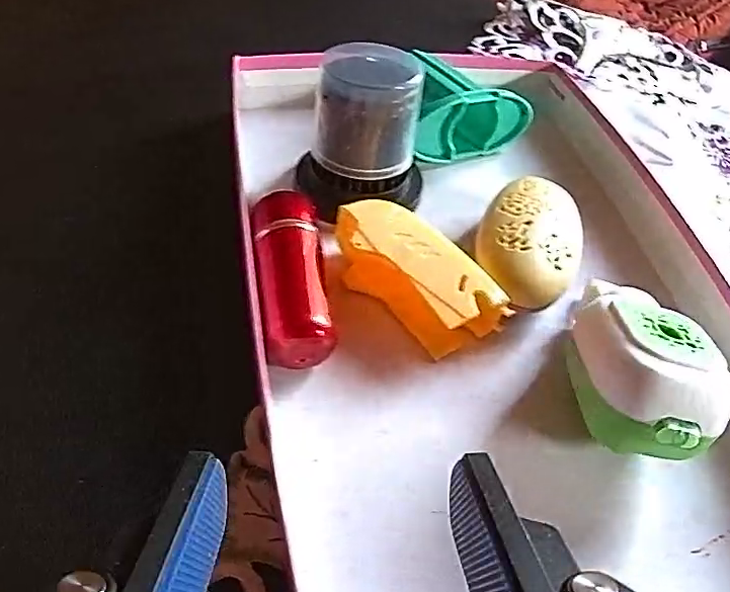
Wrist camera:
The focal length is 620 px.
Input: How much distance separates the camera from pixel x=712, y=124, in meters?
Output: 0.401 meters.
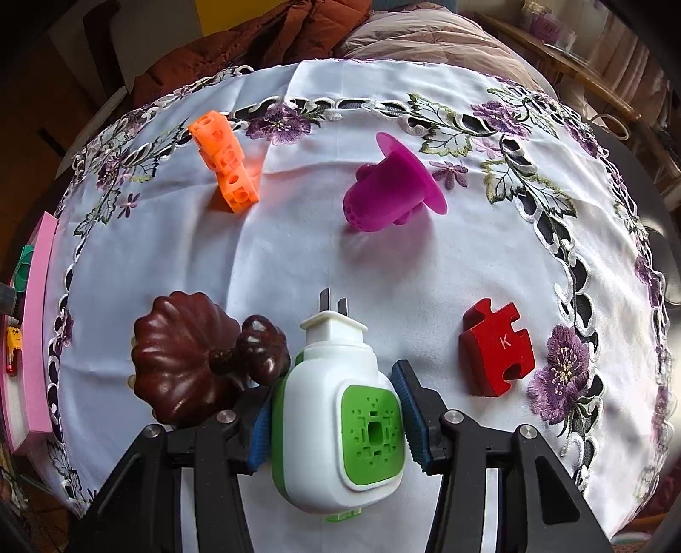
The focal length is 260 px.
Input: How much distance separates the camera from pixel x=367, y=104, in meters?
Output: 0.183 meters.
